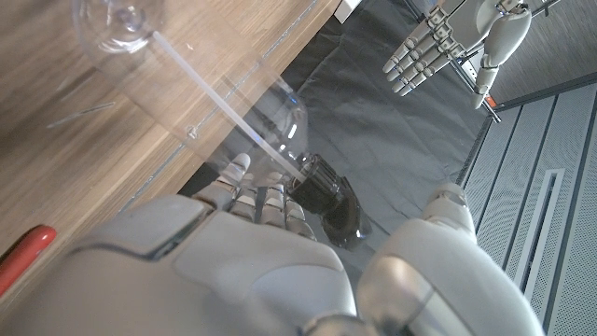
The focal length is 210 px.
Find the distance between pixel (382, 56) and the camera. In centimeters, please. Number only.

80.1

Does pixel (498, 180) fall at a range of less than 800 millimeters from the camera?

nope

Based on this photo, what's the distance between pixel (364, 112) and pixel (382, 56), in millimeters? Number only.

231

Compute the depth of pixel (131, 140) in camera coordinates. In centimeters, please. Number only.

19.1

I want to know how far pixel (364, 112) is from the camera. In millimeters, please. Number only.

762

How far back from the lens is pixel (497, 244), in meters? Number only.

1.283

